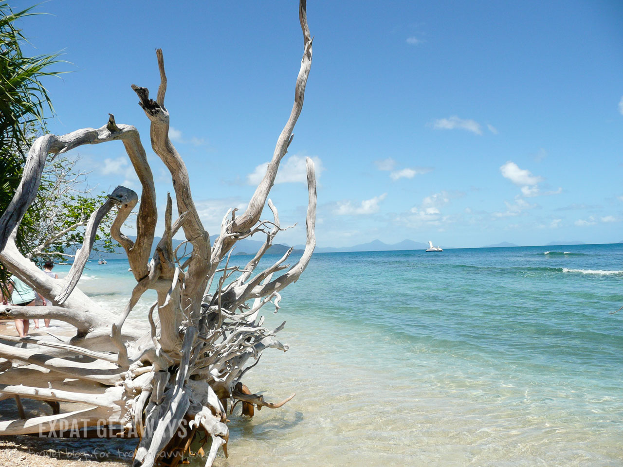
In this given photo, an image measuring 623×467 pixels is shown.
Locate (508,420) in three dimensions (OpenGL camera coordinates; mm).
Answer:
(2219, -2099, -4566)

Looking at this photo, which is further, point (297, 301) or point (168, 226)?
point (297, 301)

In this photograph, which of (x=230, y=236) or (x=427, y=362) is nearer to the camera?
(x=230, y=236)

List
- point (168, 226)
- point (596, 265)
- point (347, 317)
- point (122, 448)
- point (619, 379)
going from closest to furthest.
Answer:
point (168, 226)
point (122, 448)
point (619, 379)
point (347, 317)
point (596, 265)

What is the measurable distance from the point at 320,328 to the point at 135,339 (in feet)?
21.7

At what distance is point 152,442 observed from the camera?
2.90 m

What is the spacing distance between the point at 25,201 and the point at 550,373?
282 inches

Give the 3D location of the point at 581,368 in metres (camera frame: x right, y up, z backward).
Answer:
(4.39, -2.18, -6.59)

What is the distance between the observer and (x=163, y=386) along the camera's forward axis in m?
3.15

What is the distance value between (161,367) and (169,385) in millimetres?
192

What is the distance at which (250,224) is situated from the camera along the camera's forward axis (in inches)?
136

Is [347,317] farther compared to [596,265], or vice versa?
[596,265]

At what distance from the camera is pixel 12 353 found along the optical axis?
3270 millimetres

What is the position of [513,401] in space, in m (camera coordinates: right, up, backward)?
(2.56, -2.13, -5.14)

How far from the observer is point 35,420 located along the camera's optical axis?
313 cm

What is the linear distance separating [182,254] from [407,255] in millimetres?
70374

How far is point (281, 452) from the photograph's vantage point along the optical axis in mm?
3670

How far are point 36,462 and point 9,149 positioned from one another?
270cm

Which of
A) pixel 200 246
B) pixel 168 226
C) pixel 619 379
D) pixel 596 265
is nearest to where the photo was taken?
pixel 168 226

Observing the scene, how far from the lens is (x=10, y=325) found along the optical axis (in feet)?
30.1

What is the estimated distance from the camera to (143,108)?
2061 millimetres

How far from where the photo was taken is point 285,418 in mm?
4477

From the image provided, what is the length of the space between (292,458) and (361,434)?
2.99 feet
